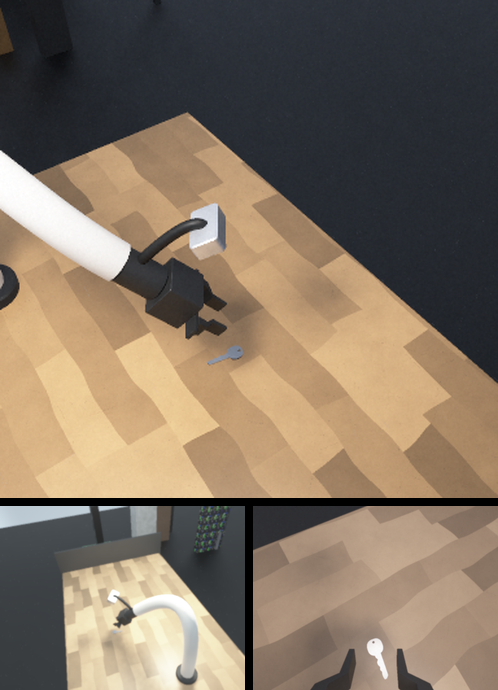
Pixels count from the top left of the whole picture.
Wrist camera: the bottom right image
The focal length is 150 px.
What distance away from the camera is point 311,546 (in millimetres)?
294

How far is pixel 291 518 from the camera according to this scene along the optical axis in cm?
138.8

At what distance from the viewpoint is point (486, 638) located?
0.741 feet

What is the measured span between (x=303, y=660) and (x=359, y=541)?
0.714 ft

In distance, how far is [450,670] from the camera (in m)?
0.21

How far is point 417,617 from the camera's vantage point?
24.0 cm

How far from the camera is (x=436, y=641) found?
0.23m

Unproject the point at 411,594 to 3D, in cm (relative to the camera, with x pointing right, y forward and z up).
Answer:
(6.1, 25.5, 0.7)

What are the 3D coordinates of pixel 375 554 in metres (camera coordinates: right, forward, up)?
(0.001, 0.285, 0.081)

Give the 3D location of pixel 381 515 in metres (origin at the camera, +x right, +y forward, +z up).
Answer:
(0.013, 0.322, 0.178)

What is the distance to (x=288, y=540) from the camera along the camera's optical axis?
0.30 m

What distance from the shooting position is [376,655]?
22.1 cm

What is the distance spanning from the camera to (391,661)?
219 millimetres
